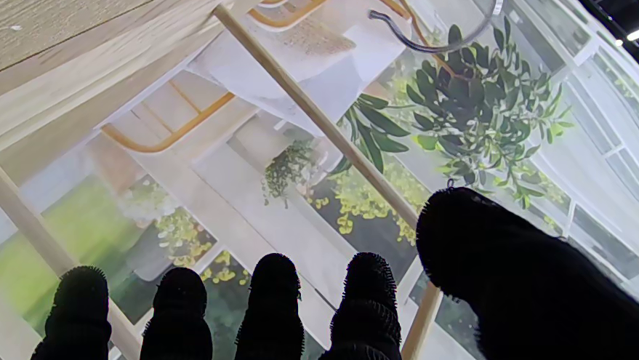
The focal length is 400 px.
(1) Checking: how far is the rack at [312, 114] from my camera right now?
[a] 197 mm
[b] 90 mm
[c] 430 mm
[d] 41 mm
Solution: c
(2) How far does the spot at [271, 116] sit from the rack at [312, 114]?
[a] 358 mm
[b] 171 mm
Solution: b
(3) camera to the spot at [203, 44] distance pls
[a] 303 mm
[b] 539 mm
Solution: b
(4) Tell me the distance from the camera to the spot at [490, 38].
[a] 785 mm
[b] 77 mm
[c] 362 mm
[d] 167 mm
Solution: a
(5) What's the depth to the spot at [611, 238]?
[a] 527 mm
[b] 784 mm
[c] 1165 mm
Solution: b
